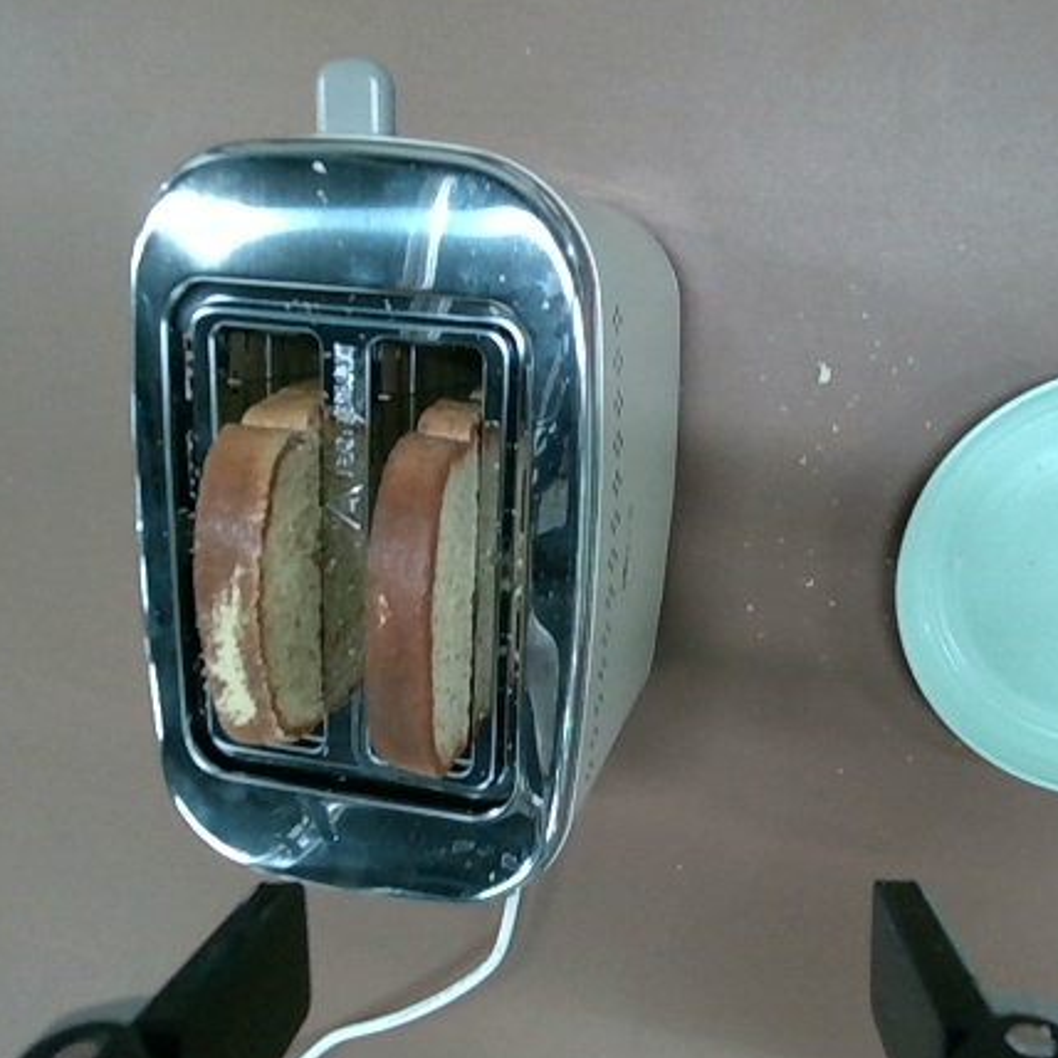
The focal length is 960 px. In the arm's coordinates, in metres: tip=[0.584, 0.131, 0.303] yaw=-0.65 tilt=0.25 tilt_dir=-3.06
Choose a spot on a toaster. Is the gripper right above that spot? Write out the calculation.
Toaster: at (386, 517)
Going straight down, the gripper lands at: (753, 504)
Offset right in the image ≈ -0.077 m
Offset up in the image ≈ 0.044 m
Image right, in the arm's axes = (cos(yaw), sin(yaw)) = (cos(-0.65), sin(-0.65)) = (0.796, -0.605)
Image up, in the arm's axes = (-sin(yaw), cos(yaw)) = (0.605, 0.796)
Move = offset right · image right + offset up · image up = -0.077 · (0.796, -0.605) + 0.044 · (0.605, 0.796) = (-0.035, 0.082) m
New position = tip + move = (0.584, 0.131) + (-0.035, 0.082) = (0.549, 0.213) m
Distance to move = √((-0.035)² + 0.082²) = 0.089 m
Lined up (within 0.02 m)? 0.089 ≥ 0.02, so no
